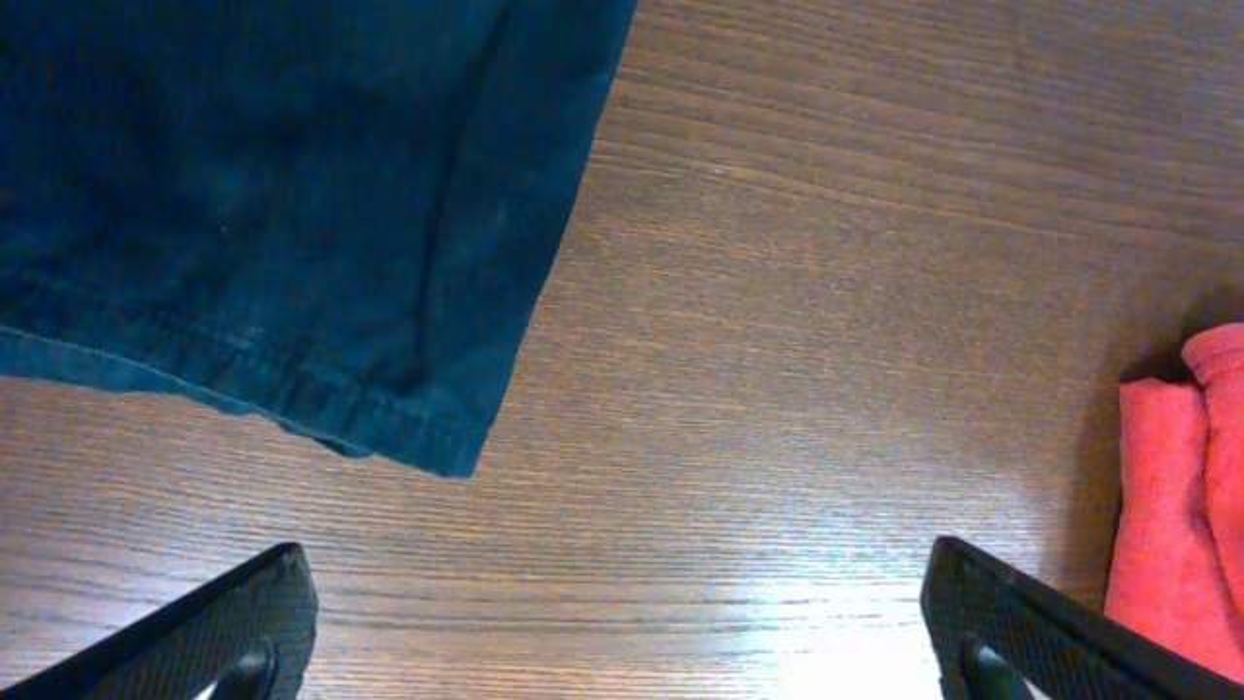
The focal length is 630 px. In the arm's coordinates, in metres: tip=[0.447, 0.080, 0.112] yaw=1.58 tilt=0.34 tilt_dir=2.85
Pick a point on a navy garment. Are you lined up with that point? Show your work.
Navy garment: pixel (292, 164)
Going straight down, the gripper lands at: (582, 406)
Error right in the image ~ -0.064 m
Error up in the image ~ 0.067 m
Image right, in the arm's axes = (cos(yaw), sin(yaw)) = (cos(1.58), sin(1.58)) = (-0.009, 1.000)
Image up, in the arm's axes = (-sin(yaw), cos(yaw)) = (-1.000, -0.009)
Move = error right * image right + error up * image up = -0.064 * (-0.009, 1.000) + 0.067 * (-1.000, -0.009) = (-0.066, -0.065) m
Target = tip + move = (0.447, 0.080) + (-0.066, -0.065) = (0.381, 0.015) m
Distance to move = sqrt((-0.066)**2 + (-0.065)**2) = 0.093 m
Lined up (within 0.02 m)? 0.093 >= 0.02, so no
